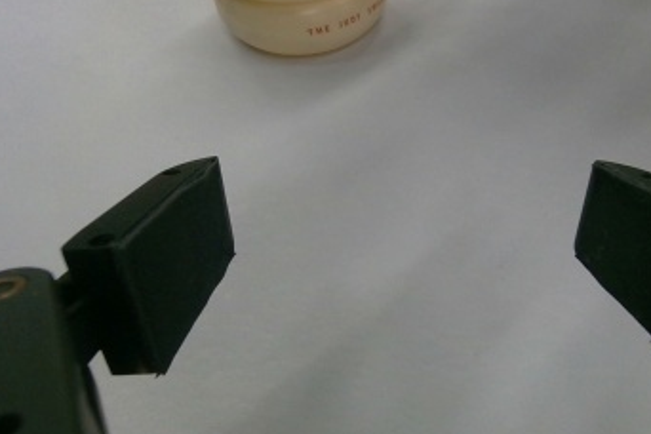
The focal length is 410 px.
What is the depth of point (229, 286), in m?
0.17
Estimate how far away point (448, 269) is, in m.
0.17
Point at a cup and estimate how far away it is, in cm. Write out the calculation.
Position in the image: (303, 19)
Edge pixels: (225, 23), (375, 23)
Size in the image = 375 - 225 = 150 px
Real size: about 8.5 cm
Distance = focal length * real size / size in the image = 410 * 8.5 / 150 = 23.2 cm
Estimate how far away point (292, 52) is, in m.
0.23
